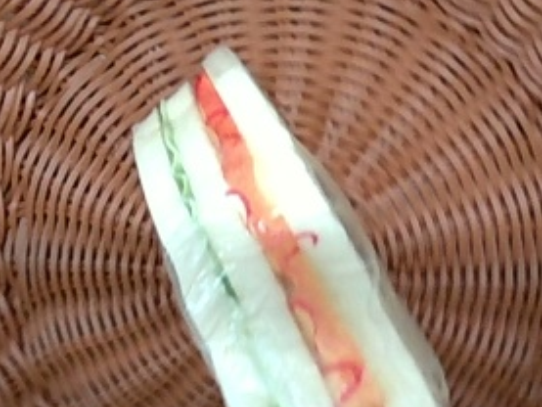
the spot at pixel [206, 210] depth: 9.1 in
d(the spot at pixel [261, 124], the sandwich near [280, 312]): 2.4 in
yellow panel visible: No
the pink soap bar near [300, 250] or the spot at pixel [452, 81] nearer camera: No pink soap bar in this image
